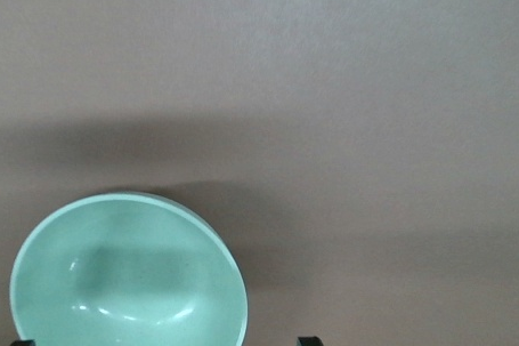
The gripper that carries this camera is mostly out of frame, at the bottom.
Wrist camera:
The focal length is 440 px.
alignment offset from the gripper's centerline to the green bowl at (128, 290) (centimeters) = left: 3.6 / down: 3.0
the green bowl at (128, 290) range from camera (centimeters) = 30.2
